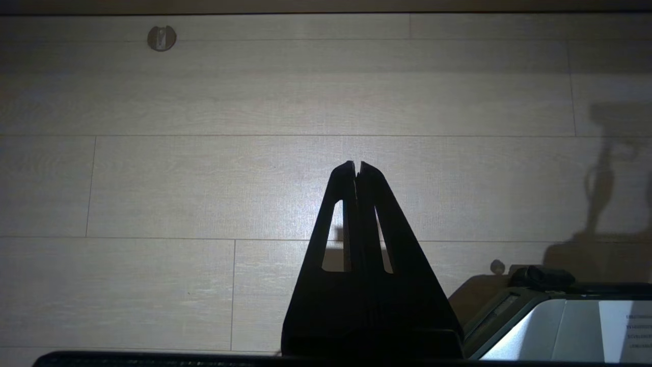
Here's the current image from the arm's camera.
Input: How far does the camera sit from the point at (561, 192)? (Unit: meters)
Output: 0.603 m
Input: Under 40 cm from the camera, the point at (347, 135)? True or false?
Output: False
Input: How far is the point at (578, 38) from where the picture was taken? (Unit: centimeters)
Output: 63.3 cm
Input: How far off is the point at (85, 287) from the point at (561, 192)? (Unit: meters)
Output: 0.894 m
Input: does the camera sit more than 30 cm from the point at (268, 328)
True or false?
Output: True
